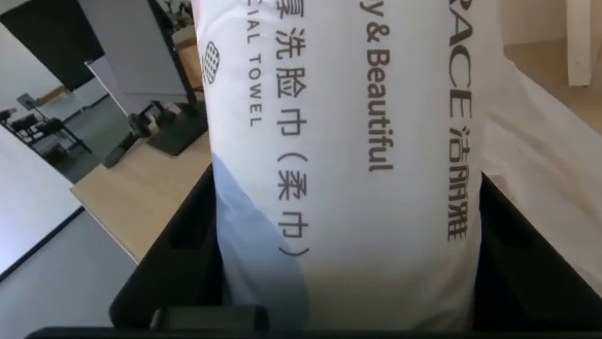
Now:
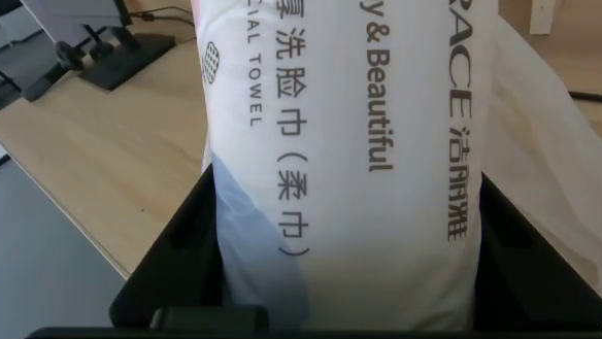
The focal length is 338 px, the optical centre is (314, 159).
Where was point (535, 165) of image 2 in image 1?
[590, 225]
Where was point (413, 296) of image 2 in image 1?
moved
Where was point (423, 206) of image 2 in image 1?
moved
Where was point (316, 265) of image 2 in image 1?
moved
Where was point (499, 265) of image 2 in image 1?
on the gripper
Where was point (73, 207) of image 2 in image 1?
hidden
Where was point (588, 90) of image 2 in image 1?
out of view
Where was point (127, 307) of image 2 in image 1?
on the gripper
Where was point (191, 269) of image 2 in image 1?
on the gripper
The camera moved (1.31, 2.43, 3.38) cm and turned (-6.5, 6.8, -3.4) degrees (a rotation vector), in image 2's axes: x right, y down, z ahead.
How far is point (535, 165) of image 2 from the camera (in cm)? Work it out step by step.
Match in image 1: (590, 225)
Lens distortion: small
With the camera's turn undone = (590, 225) rotated by (6.5, -6.8, 3.4) degrees = (522, 196)
Shift in y = 196 - 165 = 31 px
Pixels from centre = 196 - 159 = 37 px
Depth = (focal length * move down - pixels from centre * move ahead) / shift = (338 * 2.43 - 37 * 3.38) / 31 = (821.34 - 125.06) / 31 = 696.28 / 31 = 22.5 cm
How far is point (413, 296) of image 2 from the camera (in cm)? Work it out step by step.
Match in image 1: it moved, so can't triangulate
Depth by eye ≈ 7.7 cm
